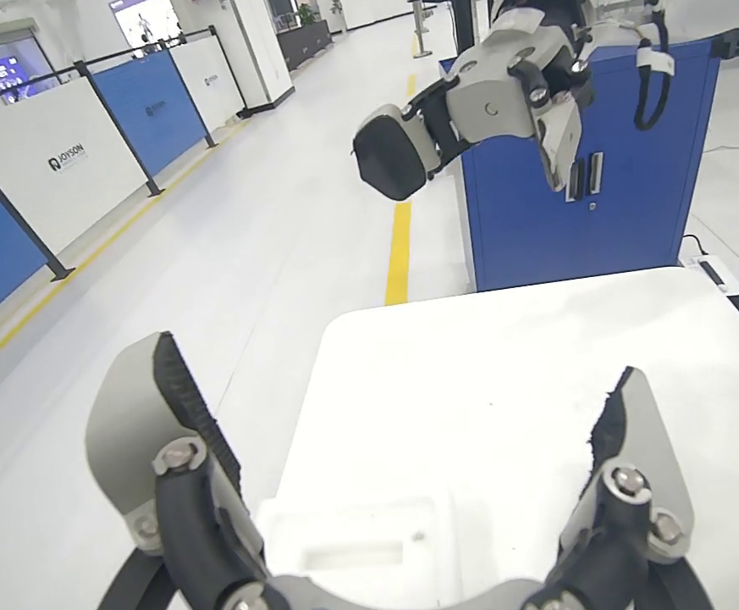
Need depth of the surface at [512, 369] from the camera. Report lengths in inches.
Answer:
20 inches
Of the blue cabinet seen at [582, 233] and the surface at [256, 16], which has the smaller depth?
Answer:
the blue cabinet seen at [582, 233]
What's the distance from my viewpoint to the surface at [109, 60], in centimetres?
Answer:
420 centimetres
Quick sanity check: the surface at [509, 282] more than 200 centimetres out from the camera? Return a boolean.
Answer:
false
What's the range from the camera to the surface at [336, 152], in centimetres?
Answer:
368 centimetres
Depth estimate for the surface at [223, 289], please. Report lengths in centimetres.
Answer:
226 centimetres
